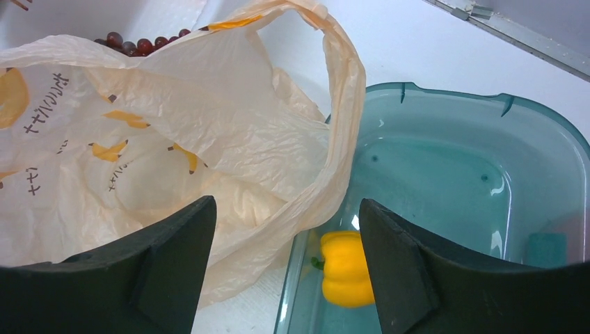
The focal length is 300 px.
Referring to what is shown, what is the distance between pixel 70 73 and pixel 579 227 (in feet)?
1.406

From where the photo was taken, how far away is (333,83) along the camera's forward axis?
202 mm

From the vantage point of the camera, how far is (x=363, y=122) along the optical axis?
0.349m

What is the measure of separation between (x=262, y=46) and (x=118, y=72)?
101 millimetres

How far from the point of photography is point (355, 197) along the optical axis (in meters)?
0.378

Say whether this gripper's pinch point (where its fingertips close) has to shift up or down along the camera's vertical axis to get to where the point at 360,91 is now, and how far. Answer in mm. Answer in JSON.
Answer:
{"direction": "up", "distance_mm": 68}

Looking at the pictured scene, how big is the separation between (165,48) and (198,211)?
13.2 centimetres

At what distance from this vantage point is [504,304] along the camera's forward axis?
0.052 meters

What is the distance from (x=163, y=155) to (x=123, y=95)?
24.2 cm

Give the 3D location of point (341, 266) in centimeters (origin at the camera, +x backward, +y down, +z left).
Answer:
(-30.0, 9.9, -4.8)

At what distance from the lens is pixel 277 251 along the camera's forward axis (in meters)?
0.258

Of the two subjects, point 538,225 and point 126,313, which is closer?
point 126,313

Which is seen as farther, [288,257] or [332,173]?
[288,257]

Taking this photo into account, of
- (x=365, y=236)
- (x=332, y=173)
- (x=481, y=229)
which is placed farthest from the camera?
(x=481, y=229)

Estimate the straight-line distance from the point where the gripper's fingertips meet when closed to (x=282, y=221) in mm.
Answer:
93

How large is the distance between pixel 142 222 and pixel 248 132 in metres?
0.227

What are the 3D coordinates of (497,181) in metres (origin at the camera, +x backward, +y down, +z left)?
(-0.349, 0.018, -0.238)

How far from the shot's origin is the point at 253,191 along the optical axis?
407mm

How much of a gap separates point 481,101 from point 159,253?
325 millimetres

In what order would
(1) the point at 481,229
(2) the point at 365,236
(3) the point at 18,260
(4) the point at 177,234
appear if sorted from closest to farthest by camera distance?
1. (4) the point at 177,234
2. (2) the point at 365,236
3. (3) the point at 18,260
4. (1) the point at 481,229

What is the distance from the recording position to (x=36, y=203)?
29.4 cm

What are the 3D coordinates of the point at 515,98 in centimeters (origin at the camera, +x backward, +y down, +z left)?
(-28.5, -6.5, -21.2)

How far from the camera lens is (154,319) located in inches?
3.24

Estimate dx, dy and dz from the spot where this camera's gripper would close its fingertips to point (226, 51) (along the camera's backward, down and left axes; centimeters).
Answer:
(-6.3, -9.9, 4.4)

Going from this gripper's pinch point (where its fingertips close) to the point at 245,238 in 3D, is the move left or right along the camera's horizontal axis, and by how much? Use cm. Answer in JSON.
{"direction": "left", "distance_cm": 3.4}

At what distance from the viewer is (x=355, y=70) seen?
0.190m

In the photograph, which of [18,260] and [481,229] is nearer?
[18,260]
